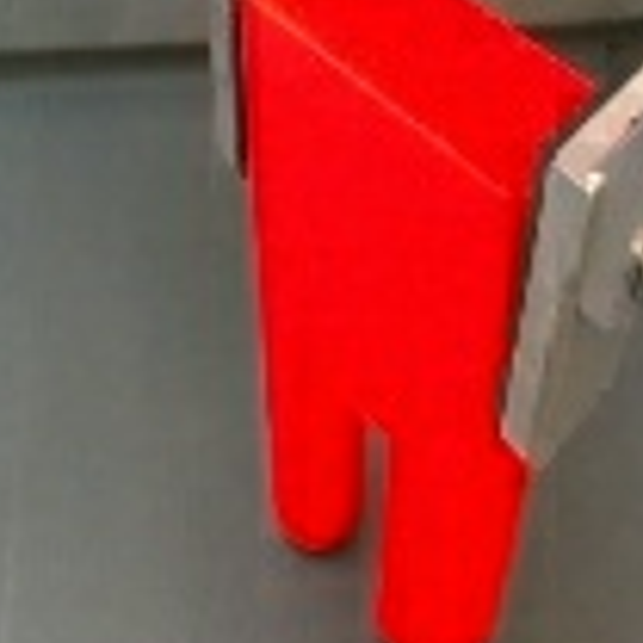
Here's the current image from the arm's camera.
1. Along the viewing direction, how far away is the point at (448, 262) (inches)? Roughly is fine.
5 in.
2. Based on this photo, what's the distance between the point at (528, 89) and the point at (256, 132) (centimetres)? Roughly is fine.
4 cm or so.
